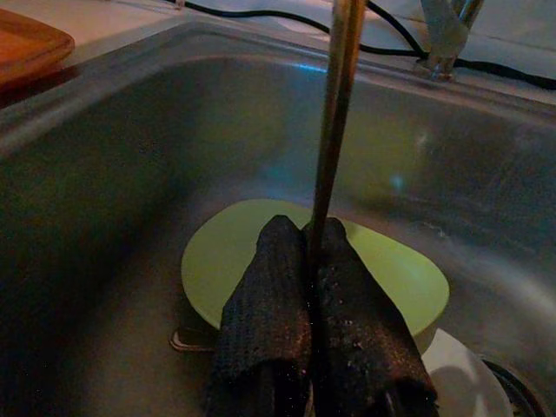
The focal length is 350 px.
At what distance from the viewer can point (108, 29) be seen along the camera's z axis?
0.310 meters

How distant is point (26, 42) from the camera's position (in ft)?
0.728

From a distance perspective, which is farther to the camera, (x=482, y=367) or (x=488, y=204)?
(x=488, y=204)

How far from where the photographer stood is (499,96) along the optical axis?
0.330 m

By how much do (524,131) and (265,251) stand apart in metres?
0.342

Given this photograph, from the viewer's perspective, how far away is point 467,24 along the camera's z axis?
0.323 metres

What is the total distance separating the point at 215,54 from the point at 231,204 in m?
0.151

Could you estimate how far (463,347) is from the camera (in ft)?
0.828

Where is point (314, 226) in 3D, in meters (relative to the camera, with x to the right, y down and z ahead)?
(0.008, 0.005, 0.074)

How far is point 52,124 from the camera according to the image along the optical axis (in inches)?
7.25

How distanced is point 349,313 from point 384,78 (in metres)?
0.317

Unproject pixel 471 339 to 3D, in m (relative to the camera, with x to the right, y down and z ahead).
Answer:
(0.190, 0.132, 0.333)

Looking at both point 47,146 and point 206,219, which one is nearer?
point 47,146

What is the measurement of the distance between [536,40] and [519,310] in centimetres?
28.2

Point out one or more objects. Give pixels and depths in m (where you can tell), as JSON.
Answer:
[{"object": "green plate", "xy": [234, 252]}, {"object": "thin metal utensil handle", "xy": [337, 112], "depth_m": 0.059}]

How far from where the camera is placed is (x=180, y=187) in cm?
33.0

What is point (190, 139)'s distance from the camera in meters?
0.314

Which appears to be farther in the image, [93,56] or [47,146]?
[93,56]
